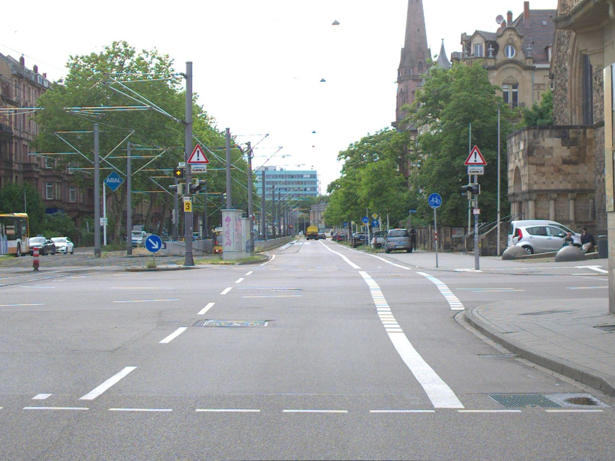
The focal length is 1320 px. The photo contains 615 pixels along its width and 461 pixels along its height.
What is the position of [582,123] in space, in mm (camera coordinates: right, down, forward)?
(16144, -6204, 77027)

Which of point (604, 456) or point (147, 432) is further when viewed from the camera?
point (147, 432)

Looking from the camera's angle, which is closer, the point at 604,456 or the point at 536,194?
the point at 604,456

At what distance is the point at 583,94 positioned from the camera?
252 feet

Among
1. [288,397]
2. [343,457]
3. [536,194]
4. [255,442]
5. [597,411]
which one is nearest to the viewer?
[343,457]

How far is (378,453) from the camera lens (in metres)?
8.75

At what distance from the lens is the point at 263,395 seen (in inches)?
467

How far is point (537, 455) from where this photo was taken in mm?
8710

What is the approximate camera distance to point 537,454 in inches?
343

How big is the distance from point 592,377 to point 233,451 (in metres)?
5.31

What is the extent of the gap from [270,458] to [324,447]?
0.59 meters

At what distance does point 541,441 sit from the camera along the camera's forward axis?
934cm

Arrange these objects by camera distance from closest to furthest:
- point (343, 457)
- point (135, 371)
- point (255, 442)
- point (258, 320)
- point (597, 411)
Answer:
point (343, 457) → point (255, 442) → point (597, 411) → point (135, 371) → point (258, 320)

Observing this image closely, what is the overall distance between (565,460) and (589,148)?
6343 cm

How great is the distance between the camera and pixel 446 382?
1310 cm

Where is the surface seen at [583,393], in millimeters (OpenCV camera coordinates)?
(2545, 1490, 12117)

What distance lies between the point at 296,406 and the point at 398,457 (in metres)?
2.65

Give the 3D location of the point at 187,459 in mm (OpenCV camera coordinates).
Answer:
(-773, 1465, 8484)

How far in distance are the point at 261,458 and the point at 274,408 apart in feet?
8.00

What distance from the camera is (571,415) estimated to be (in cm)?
1062

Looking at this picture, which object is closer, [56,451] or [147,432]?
[56,451]

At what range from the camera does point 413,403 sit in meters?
11.4

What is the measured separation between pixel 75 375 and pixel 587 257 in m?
42.0
